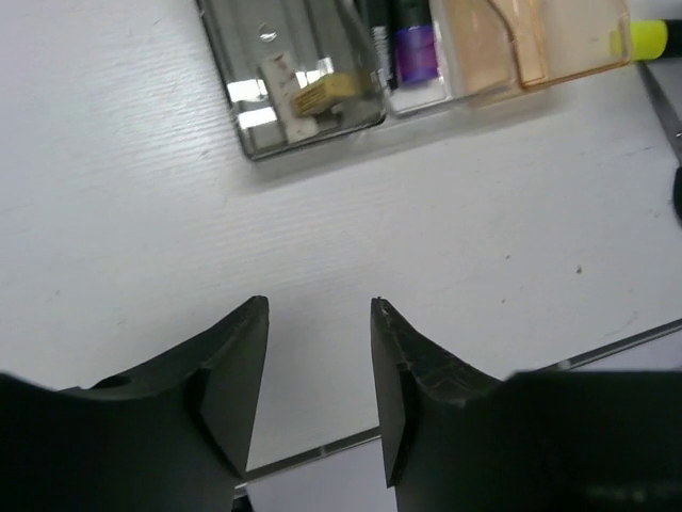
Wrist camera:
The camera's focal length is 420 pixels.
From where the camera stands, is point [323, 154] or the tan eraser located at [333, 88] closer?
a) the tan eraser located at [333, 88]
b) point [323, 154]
a) the tan eraser located at [333, 88]
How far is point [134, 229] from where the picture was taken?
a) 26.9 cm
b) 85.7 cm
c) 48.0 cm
a) 26.9 cm
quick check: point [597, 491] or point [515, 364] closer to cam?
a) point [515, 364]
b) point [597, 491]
b) point [597, 491]
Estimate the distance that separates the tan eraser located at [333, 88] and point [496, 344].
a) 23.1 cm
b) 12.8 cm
a) 23.1 cm
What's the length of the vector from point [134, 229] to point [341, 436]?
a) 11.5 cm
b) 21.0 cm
b) 21.0 cm
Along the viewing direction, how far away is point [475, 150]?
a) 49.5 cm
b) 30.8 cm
b) 30.8 cm
